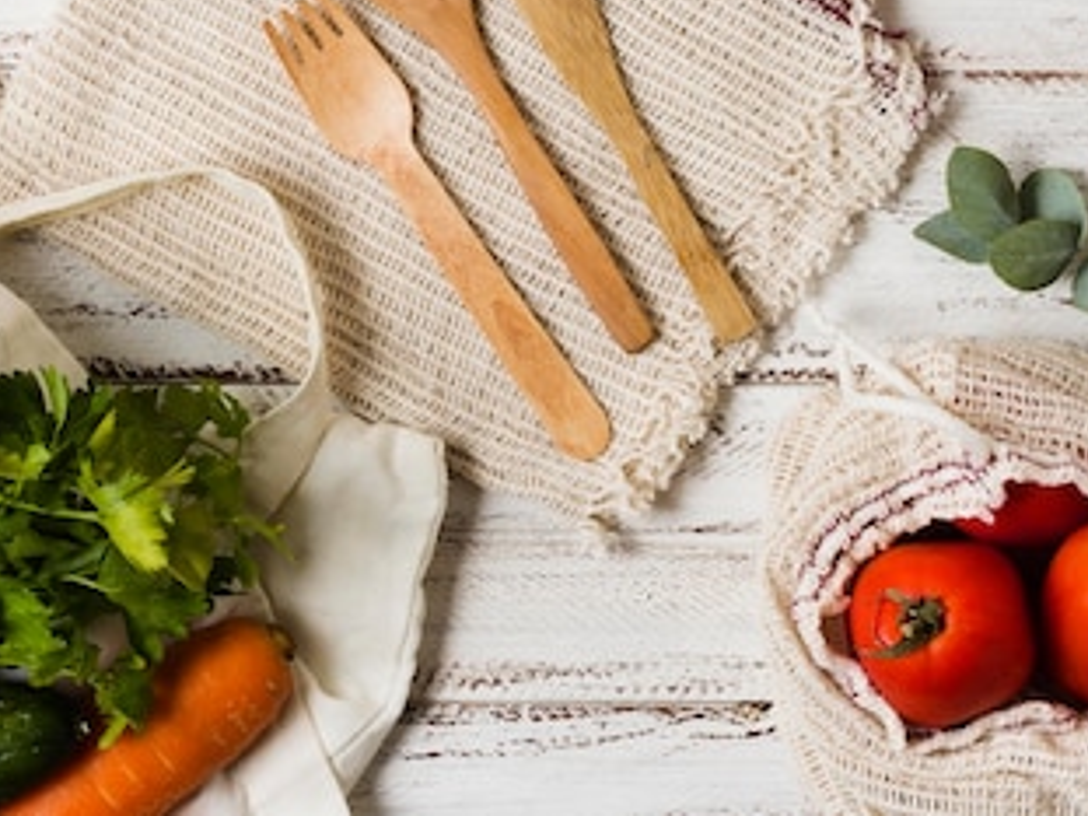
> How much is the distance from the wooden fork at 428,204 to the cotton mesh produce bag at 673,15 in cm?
9.9 cm
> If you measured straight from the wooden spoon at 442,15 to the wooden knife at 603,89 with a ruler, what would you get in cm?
5.7 cm
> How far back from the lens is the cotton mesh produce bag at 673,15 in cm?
109.8 cm
